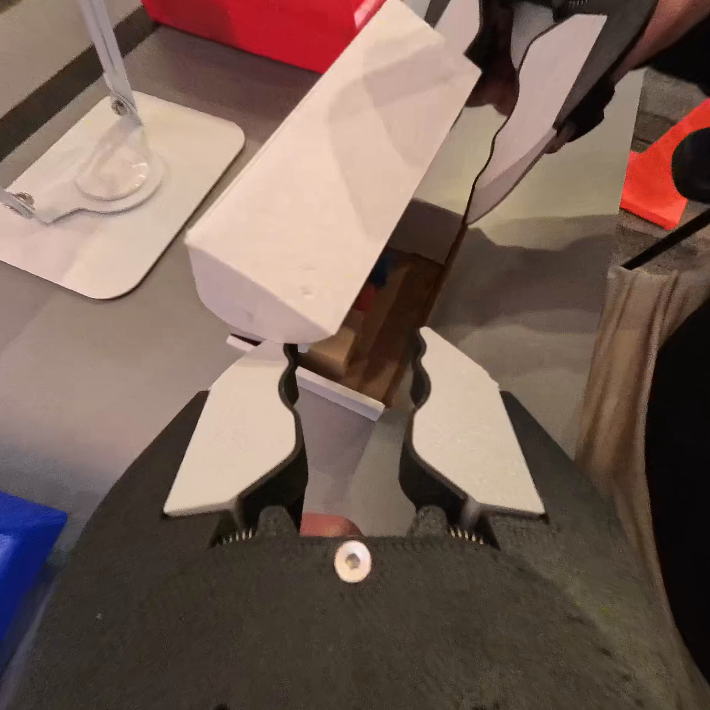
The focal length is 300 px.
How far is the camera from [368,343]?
23.8 centimetres

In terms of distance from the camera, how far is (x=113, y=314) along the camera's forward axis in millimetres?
243

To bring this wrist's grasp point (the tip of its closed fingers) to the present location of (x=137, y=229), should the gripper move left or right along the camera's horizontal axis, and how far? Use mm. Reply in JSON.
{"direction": "left", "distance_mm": 195}

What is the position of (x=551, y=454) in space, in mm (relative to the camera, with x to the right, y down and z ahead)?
(47, 24, 71)

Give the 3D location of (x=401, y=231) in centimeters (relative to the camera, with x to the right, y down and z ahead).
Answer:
(3.8, -10.3, 24.9)

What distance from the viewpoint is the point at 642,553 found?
0.20 meters

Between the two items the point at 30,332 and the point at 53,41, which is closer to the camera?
the point at 30,332

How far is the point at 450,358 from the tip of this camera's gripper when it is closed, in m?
0.05

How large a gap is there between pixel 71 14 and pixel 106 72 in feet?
0.79

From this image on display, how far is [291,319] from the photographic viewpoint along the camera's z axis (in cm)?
9.8

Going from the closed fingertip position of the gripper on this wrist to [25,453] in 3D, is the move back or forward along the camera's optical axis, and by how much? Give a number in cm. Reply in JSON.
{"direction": "forward", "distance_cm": 6.4}

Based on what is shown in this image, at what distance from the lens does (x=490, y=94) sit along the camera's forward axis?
200mm

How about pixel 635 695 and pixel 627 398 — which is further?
pixel 627 398

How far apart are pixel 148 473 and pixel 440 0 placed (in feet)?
0.84

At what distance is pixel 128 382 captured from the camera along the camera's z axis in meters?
0.23

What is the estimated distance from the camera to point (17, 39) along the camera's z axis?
354mm

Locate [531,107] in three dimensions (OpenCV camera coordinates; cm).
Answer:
(8.8, -12.4, 14.8)

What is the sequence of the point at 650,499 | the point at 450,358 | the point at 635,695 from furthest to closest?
the point at 650,499 > the point at 450,358 > the point at 635,695

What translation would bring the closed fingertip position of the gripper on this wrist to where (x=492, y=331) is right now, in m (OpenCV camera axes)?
(0.113, -0.009, 0.104)

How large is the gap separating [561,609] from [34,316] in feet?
1.17

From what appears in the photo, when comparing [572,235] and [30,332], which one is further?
[572,235]

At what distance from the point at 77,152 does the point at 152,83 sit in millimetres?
124

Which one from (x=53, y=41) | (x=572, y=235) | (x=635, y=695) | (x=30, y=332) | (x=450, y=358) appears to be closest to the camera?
(x=635, y=695)

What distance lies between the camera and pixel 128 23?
370 mm

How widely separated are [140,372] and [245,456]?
21.0 centimetres

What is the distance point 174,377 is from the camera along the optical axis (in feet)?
0.75

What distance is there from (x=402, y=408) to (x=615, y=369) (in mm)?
185
